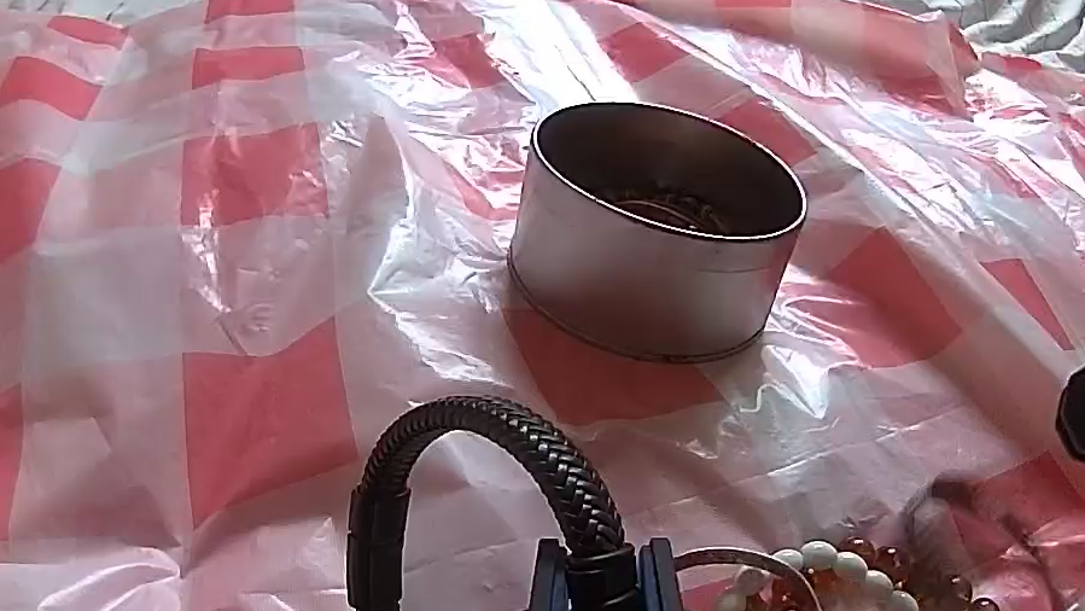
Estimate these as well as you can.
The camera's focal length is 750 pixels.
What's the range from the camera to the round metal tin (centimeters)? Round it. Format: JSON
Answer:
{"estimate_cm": 21}
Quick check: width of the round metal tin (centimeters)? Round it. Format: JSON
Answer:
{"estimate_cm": 9}
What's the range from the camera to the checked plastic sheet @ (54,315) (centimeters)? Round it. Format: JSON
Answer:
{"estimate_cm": 19}
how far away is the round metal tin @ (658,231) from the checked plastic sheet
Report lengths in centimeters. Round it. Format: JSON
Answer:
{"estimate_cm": 19}
